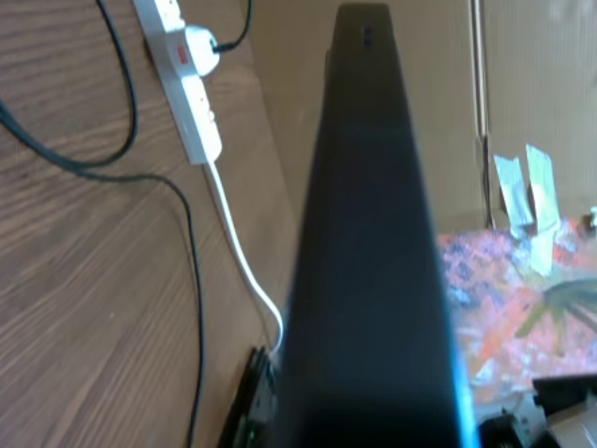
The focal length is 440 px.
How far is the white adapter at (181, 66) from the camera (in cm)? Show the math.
True span ≈ 6.8 cm
Endpoints: (158, 75), (218, 54)
Span in pixels = sqrt((218 - 158)^2 + (75 - 54)^2) = 64 px
Depth = focal length * true span / span in pixels = 440 * 6.8 / 64 = 46.8 cm
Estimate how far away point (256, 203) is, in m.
0.74
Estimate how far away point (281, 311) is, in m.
0.80
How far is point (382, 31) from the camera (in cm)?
12.1
